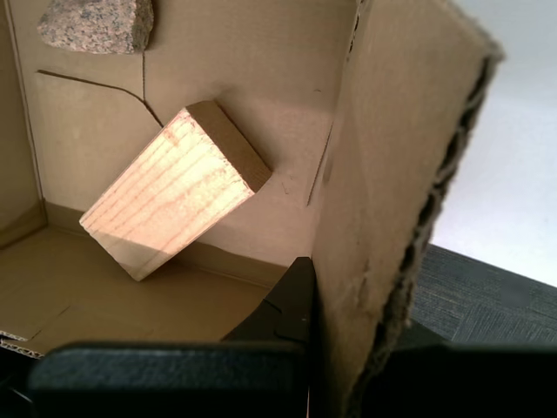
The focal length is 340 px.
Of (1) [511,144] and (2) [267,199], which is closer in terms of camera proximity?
(1) [511,144]

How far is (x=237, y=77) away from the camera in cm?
20.4

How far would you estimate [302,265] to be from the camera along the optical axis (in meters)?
0.10

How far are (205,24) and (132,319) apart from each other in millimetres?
188

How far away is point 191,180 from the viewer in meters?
0.20

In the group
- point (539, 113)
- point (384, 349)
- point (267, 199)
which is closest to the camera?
point (384, 349)

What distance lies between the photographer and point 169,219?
21.5 cm

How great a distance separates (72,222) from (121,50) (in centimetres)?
16.4

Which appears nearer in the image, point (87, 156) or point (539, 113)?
point (539, 113)

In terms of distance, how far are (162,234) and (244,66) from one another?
11.8 centimetres

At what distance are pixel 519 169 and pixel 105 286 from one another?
27.9 cm

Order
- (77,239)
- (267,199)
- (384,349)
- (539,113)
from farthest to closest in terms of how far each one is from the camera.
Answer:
(77,239), (267,199), (539,113), (384,349)

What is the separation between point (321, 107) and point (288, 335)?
16.5 cm

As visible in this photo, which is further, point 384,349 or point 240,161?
point 240,161

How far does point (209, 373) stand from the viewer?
0.118ft

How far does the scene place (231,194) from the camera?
196 millimetres

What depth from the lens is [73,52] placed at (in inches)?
8.74

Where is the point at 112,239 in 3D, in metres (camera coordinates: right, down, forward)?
(-0.120, 0.018, 0.235)

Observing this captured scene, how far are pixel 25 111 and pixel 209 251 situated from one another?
17.0 centimetres

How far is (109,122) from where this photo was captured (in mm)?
238

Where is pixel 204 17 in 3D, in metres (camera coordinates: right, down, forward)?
(-0.046, -0.113, 0.194)

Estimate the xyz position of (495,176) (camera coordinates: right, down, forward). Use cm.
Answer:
(12.6, -2.2, 20.1)

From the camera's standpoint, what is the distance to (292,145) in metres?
0.21
